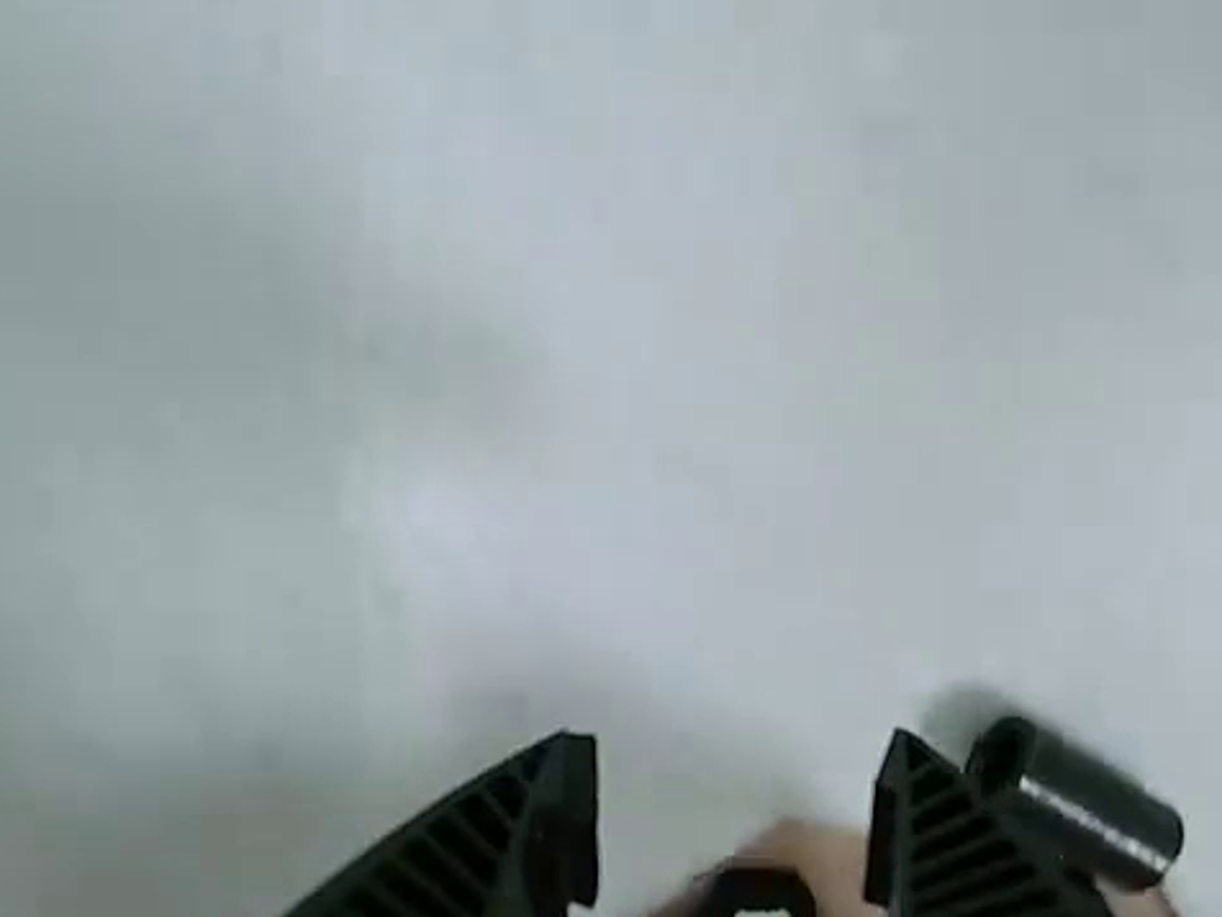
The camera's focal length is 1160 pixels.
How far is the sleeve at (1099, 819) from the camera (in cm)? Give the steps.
Real size: about 3.6 cm
Opposite edges: (981, 735), (1169, 868)
Apparent size = sqrt((1169 - 981)^2 + (868 - 735)^2) = 230 px
Depth = focal length * real size / apparent size = 1160 * 3.6 / 230 = 18.2 cm
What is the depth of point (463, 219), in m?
0.168
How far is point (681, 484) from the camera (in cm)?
18.3
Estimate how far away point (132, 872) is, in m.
0.216
